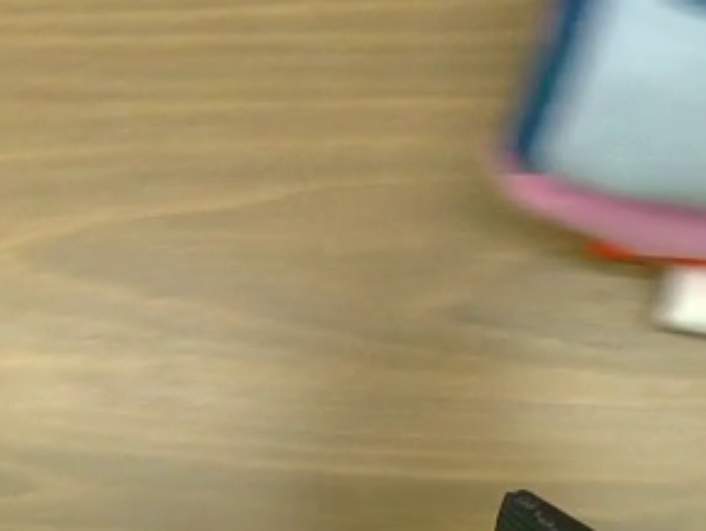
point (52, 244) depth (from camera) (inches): 11.6
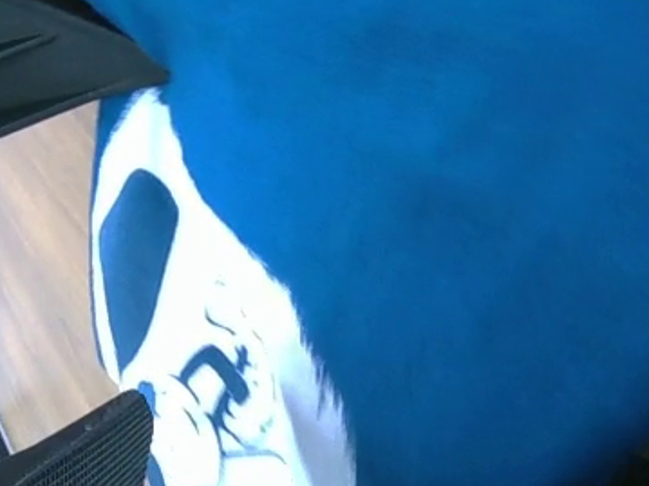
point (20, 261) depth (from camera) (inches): 19.0
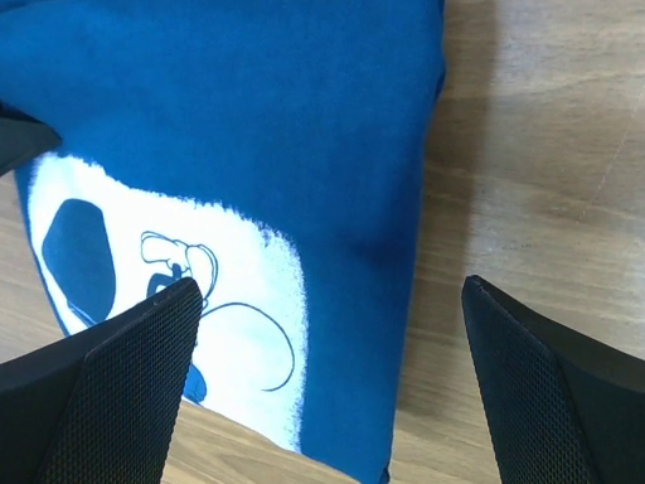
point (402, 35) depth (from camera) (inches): 5.4
